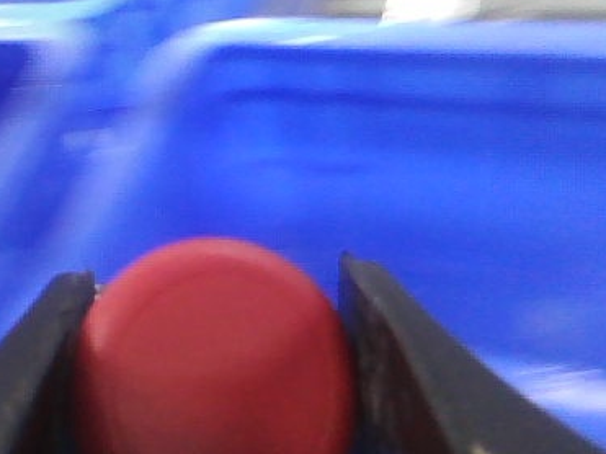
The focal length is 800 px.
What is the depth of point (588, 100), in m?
0.296
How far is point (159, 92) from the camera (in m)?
0.335
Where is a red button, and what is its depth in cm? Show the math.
Location: (214, 376)
Edge pixels: (75, 378), (353, 378)
Apparent size = 353 - 75 = 278 px
Real size ≈ 3.4 cm
Distance from the camera = focal length * real size / apparent size = 800 * 3.4 / 278 = 9.8 cm
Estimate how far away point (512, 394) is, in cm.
8.0
